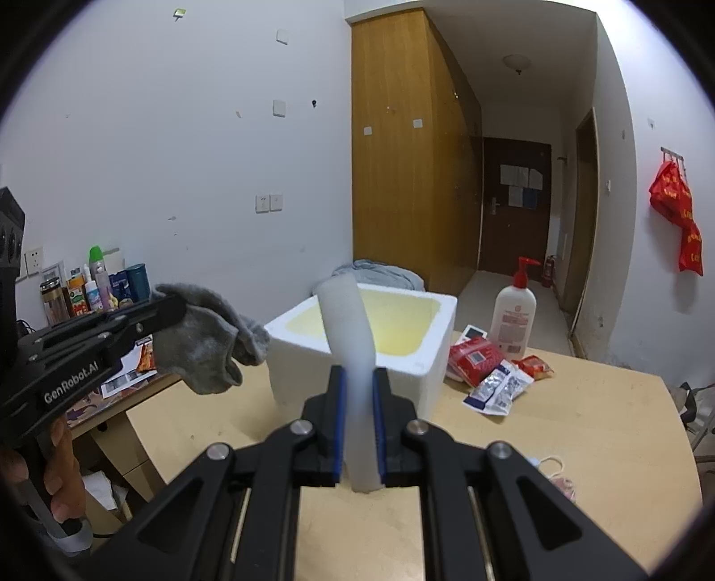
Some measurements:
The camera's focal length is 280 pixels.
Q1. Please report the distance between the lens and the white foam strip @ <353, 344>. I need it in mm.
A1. 124 millimeters

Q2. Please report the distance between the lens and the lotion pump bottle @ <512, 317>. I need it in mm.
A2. 437 millimeters

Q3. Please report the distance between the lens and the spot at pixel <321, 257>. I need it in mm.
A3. 1702 millimeters

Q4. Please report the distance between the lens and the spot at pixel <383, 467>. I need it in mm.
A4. 69 millimeters

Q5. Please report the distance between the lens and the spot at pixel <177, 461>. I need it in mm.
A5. 257 millimeters

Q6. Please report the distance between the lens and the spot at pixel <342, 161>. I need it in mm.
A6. 1659 millimeters

